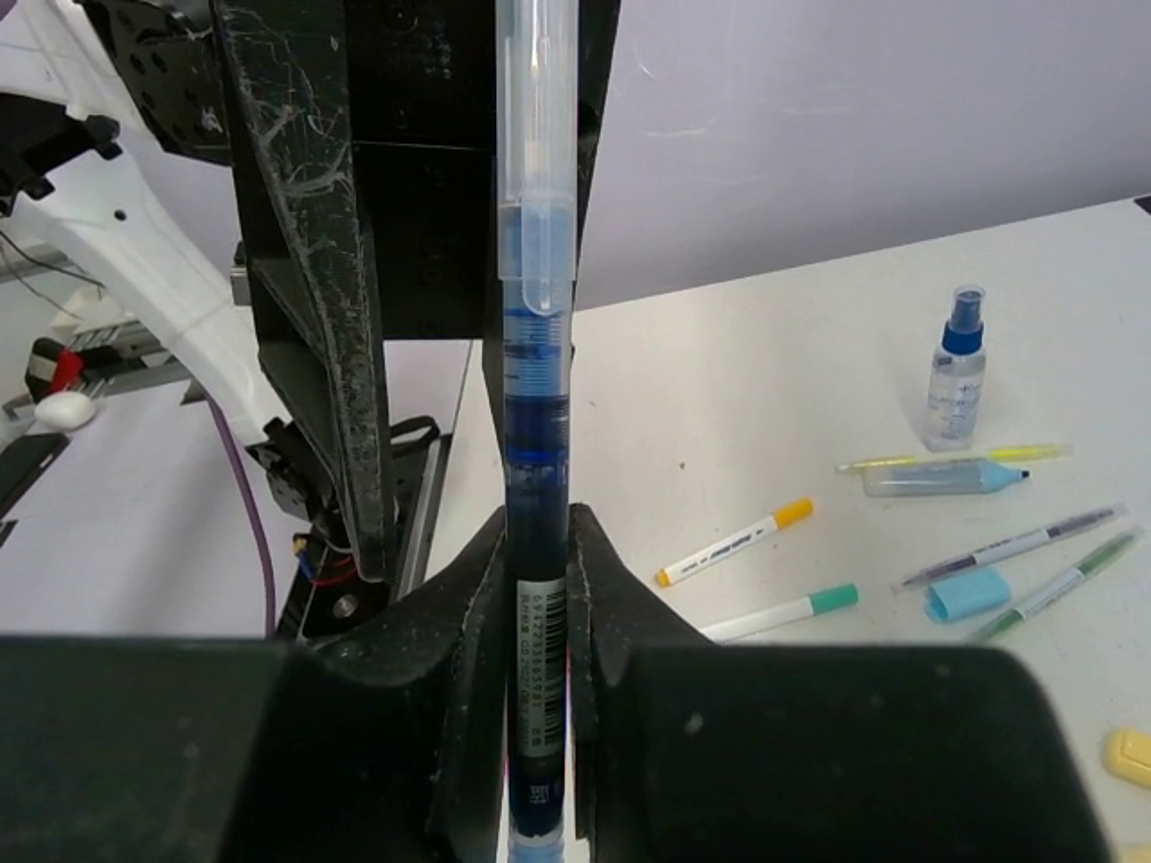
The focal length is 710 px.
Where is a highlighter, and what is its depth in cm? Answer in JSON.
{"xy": [955, 473], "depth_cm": 48.3}
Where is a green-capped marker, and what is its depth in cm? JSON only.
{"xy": [783, 615], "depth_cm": 44.7}
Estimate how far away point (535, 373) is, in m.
0.098
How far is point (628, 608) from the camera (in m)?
0.089
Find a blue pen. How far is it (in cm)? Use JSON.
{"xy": [538, 450], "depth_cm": 10.1}
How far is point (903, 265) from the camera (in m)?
0.675
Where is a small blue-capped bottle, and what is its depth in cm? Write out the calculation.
Position in the image: (955, 369)
Endpoints: (933, 366), (984, 373)
Span in pixels = √((984 - 933)² + (373 - 366)²) = 51 px
Physical span ≈ 3.2 cm
Depth = focal length · physical span / span in pixels = 710 · 3.2 / 51 = 44.5 cm
